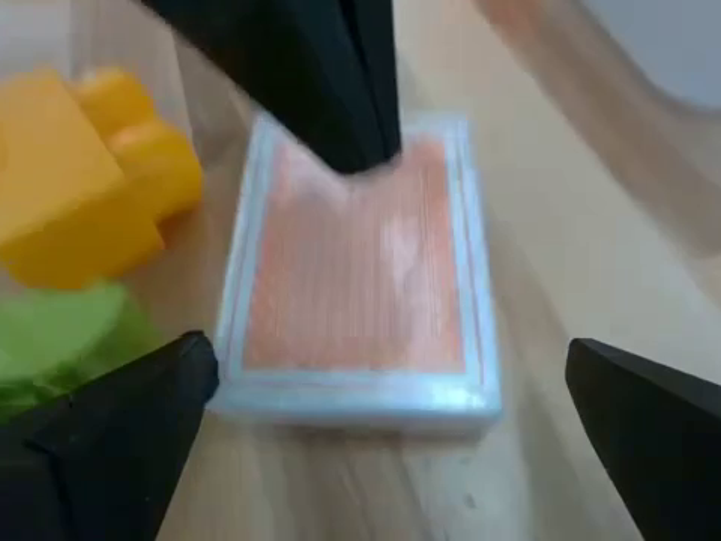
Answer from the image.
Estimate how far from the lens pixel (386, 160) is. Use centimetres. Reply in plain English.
In this image, the depth of pixel (386, 160) is roughly 9.1 centimetres.

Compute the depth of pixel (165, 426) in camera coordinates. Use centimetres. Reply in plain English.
The depth of pixel (165, 426) is 8.5 centimetres.

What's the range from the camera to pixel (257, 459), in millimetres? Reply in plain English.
The camera sees pixel (257, 459) at a depth of 117 millimetres.

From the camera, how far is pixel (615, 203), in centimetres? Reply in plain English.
Pixel (615, 203) appears at a camera distance of 15.8 centimetres.

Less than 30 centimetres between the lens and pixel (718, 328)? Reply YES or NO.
YES

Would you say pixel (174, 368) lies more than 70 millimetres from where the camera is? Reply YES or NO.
YES

